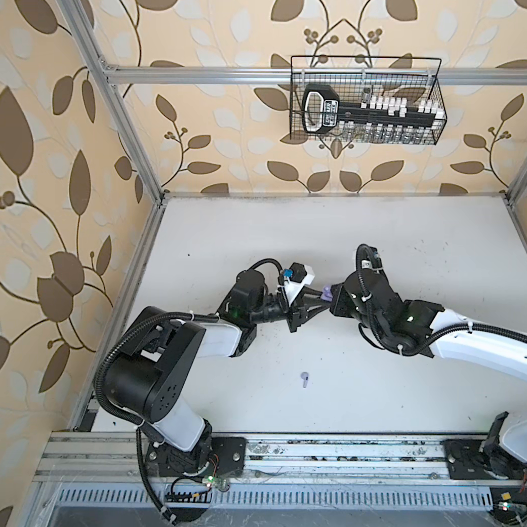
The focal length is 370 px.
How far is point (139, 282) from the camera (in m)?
1.050
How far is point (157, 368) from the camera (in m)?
0.478
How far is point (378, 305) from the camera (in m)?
0.611
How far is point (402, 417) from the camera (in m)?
0.817
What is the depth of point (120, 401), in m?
0.468
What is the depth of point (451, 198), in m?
1.234
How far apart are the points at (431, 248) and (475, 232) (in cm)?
16.4
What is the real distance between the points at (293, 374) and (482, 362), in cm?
47.1
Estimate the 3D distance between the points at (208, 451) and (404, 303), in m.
0.450
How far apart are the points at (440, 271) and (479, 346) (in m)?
0.551
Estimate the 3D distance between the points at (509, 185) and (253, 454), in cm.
108.9
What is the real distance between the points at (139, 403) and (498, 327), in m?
0.474
